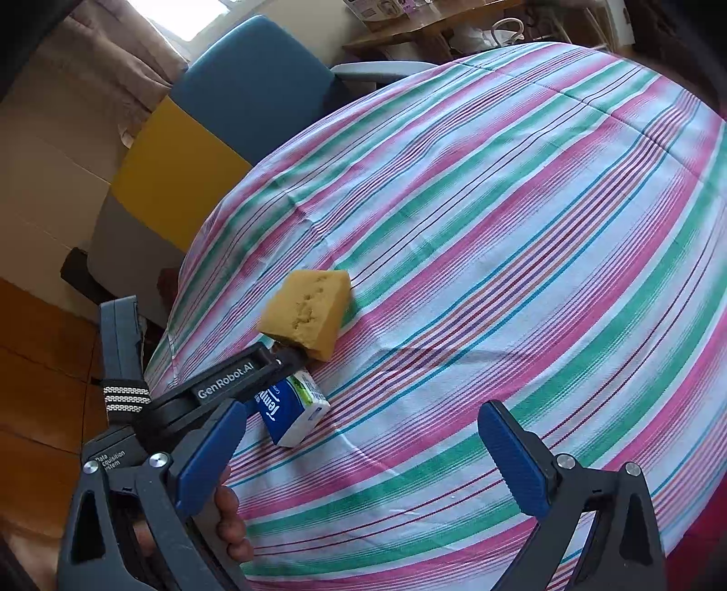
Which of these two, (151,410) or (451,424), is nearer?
(151,410)

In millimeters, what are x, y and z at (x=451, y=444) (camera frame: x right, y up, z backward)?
(53, -74, -147)

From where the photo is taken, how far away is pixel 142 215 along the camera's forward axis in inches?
26.01

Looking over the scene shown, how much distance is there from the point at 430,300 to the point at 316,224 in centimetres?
16.9

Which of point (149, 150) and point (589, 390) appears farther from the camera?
point (149, 150)

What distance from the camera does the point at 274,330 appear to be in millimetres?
215

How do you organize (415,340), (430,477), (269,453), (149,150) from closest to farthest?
(430,477) → (415,340) → (269,453) → (149,150)

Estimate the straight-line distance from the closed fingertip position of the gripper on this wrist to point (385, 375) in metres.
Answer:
0.063

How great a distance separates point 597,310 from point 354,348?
0.173 meters

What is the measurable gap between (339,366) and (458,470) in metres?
0.118

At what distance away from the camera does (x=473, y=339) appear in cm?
16.4

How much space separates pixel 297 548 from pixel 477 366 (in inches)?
8.00

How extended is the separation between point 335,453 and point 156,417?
131mm

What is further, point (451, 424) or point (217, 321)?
point (217, 321)

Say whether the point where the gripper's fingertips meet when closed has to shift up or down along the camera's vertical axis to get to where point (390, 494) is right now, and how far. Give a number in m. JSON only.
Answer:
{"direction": "down", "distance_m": 0.077}

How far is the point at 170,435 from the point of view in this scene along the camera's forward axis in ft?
0.306

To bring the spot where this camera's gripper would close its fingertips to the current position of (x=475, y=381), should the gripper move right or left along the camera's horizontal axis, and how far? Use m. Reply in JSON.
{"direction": "right", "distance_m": 0.066}

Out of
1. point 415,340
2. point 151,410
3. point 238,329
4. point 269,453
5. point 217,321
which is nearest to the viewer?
point 151,410

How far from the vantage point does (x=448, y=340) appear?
0.173 m

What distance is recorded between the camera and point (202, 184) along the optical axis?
67.8 cm

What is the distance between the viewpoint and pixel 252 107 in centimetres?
57.9

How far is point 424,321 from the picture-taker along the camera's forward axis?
0.615 ft

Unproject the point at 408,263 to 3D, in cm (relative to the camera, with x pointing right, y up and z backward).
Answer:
(3.6, 4.2, -21.1)

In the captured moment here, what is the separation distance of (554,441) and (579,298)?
0.277ft

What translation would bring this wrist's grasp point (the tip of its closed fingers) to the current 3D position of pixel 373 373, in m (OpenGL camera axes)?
(0.007, -0.002, -0.066)

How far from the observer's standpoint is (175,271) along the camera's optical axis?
796 millimetres

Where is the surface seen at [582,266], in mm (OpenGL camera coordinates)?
(139, 33, -134)
